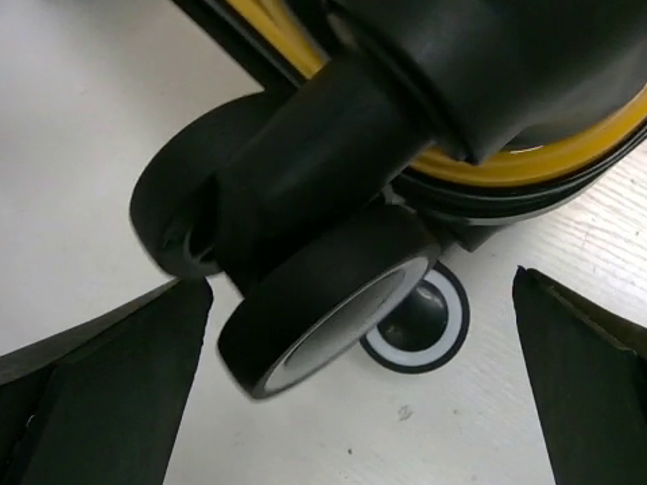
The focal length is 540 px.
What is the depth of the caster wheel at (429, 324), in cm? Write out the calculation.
Real span ~ 5.7 cm
Edges: (387, 368), (464, 290)
Span in the image = sqrt((464 - 387)**2 + (368 - 290)**2) = 110 px
Depth = focal length * real span / span in the image = 540 * 5.7 / 110 = 28.0 cm
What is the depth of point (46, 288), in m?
0.326
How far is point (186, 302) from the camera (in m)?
0.133
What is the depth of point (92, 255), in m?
0.325
